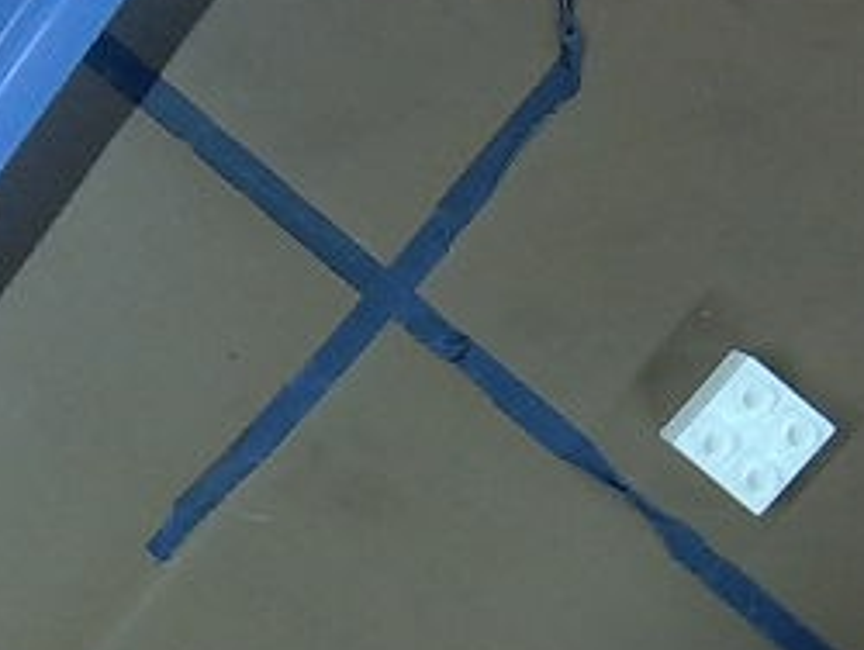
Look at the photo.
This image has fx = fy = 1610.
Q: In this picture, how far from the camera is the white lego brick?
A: 17 inches
